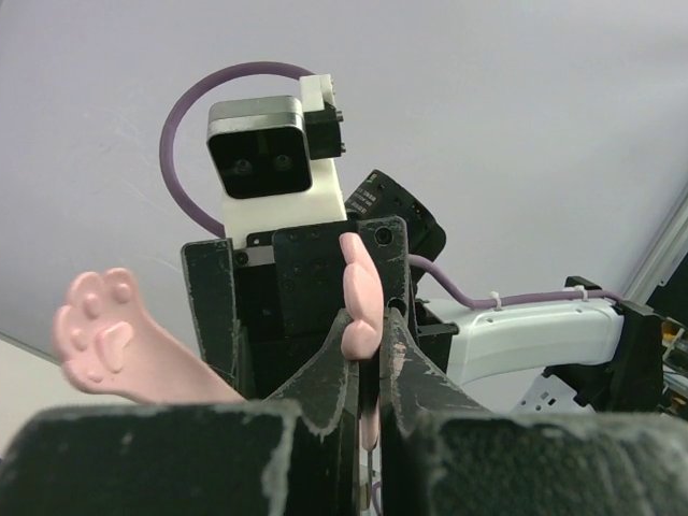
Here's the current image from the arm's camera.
Q1. The spot at (x=648, y=81) further away than the spot at (x=220, y=122)? True or false?
A1. True

Q2. Estimate the real-world distance between the spot at (x=220, y=122) and the spot at (x=5, y=266).
A2. The spot at (x=5, y=266) lies at a distance from the spot at (x=220, y=122) of about 68.2cm.

Q3. Depth estimate for the spot at (x=168, y=272), please.
A3. The photo places the spot at (x=168, y=272) at a depth of 72.0cm.

